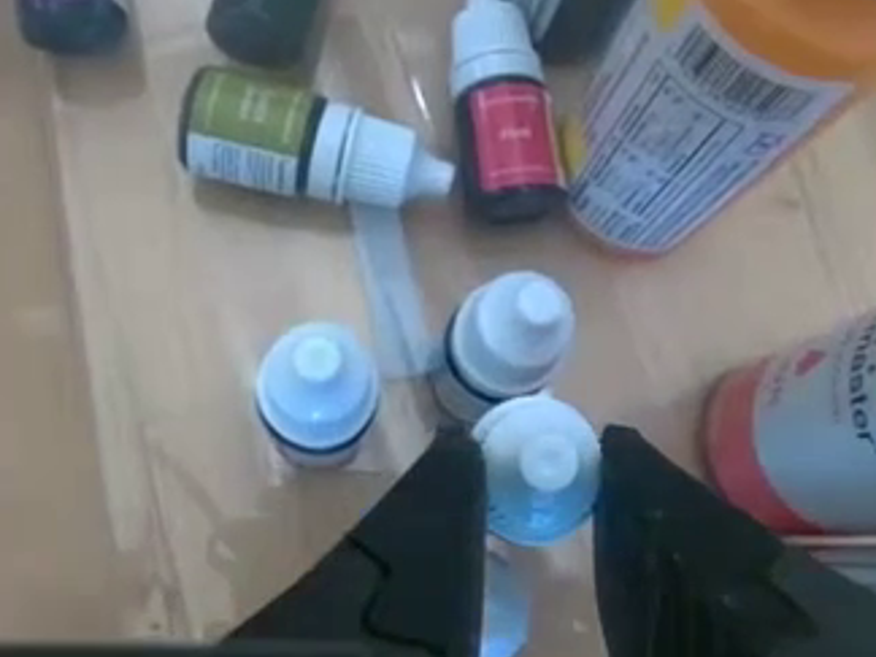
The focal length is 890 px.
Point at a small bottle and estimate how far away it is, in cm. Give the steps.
Position in the image: (274, 141)
Endpoints: (181, 116), (453, 176)
Span in the image = √((453 - 181)² + (176 - 116)²) = 279 px
True span ≈ 5.0 cm
Distance = focal length × true span / span in the image = 890 × 5.0 / 279 = 15.9 cm
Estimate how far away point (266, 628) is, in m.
0.062
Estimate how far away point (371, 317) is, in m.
0.166
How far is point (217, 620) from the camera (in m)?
0.150
